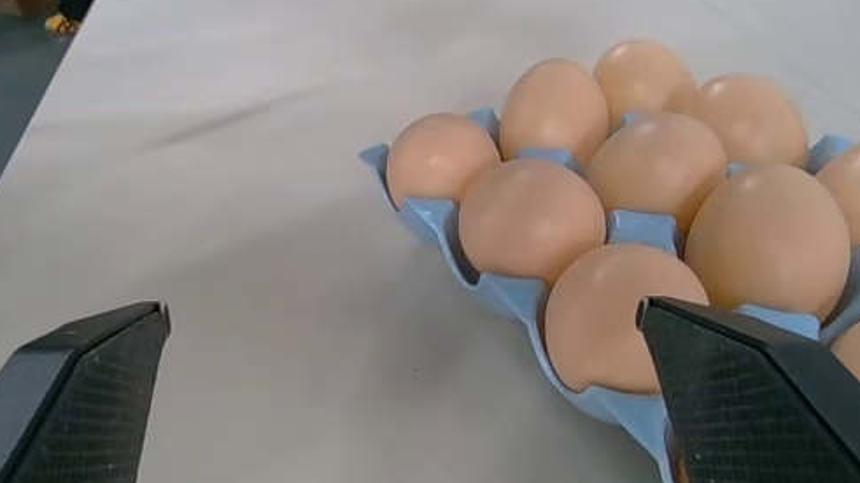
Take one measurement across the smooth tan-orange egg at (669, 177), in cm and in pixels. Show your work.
Real span ≈ 3.5 cm
Opposite edges: (613, 136), (702, 201)
Span in the image = √((702 - 613)² + (201 - 136)²) = 110 px
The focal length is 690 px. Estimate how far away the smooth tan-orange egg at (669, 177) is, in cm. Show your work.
Distance = focal length · real span / span in the image = 690 · 3.5 / 110 = 22.0 cm
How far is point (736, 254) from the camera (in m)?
0.18
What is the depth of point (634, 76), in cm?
26.2
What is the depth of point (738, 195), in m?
0.19
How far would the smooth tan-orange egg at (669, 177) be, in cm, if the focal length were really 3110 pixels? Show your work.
Distance = focal length · real span / span in the image = 3110 · 3.5 / 110 = 99.0 cm
